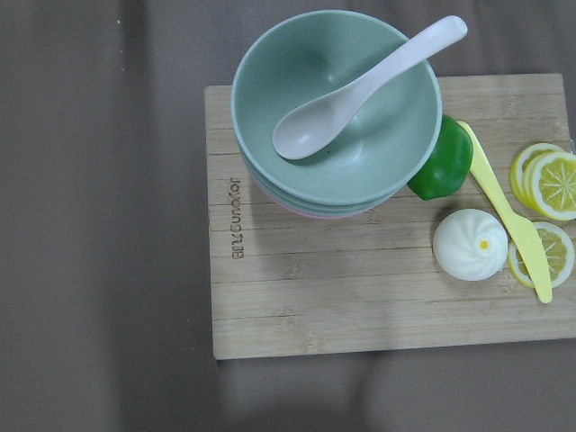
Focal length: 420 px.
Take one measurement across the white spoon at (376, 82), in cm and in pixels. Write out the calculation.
Actual size ≈ 14.8 cm
Edge pixels: (276, 149), (464, 24)
Size in the image = √((464 - 276)² + (149 - 24)²) = 226 px
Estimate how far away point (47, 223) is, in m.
0.369
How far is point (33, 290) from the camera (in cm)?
36.2
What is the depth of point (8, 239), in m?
0.366
